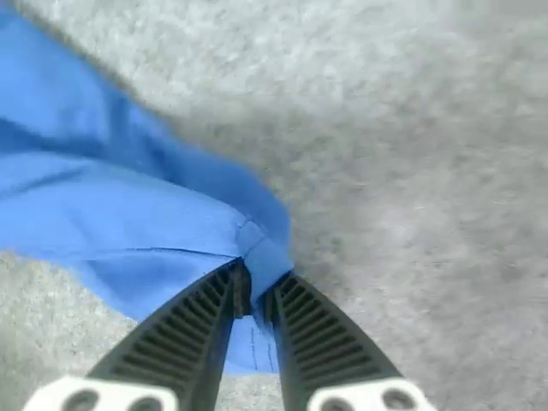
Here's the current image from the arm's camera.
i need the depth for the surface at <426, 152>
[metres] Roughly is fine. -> 0.20
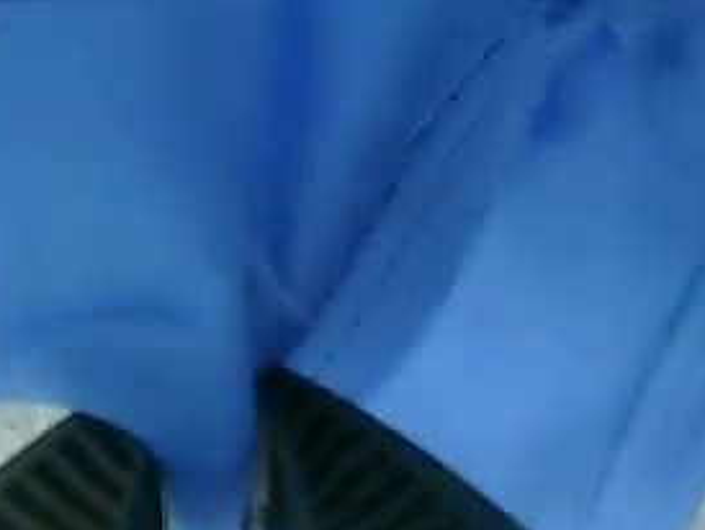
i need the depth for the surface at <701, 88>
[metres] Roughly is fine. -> 0.18
